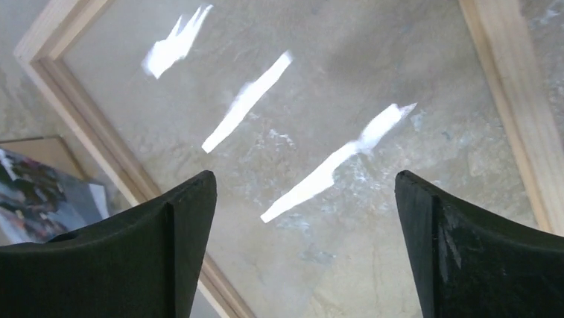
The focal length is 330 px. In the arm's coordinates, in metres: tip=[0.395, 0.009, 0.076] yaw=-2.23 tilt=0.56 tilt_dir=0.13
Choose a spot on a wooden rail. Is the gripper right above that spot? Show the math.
Wooden rail: pixel (509, 86)
Spot straight below the gripper: (349, 121)
Gap right in the image ≈ 0.080 m
Gap up in the image ≈ 0.034 m
Image right, in the arm's axes = (cos(yaw), sin(yaw)) = (cos(-2.23), sin(-2.23)) = (-0.612, -0.790)
Image up, in the arm's axes = (-sin(yaw), cos(yaw)) = (0.790, -0.612)
Move = gap right * image right + gap up * image up = 0.080 * (-0.612, -0.790) + 0.034 * (0.790, -0.612) = (-0.022, -0.084) m
New position = tip + move = (0.395, 0.009) + (-0.022, -0.084) = (0.373, -0.075) m
Length of the move = sqrt((-0.022)^2 + (-0.084)^2) = 0.087 m
Lined up (within 0.02 m)? 0.087 >= 0.02, so no
